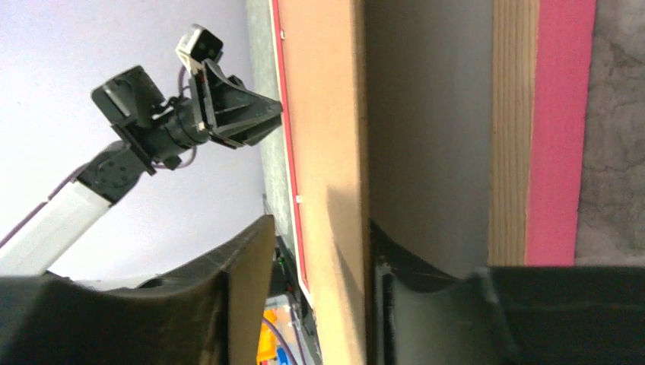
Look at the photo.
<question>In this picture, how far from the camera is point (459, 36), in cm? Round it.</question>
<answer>13 cm.</answer>
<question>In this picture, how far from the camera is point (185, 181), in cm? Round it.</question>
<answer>77 cm.</answer>
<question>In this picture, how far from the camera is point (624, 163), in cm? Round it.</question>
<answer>8 cm.</answer>
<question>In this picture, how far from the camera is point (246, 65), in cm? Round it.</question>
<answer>75 cm.</answer>
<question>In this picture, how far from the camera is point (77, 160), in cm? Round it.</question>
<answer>69 cm.</answer>
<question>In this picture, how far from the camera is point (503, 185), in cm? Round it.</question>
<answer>10 cm.</answer>
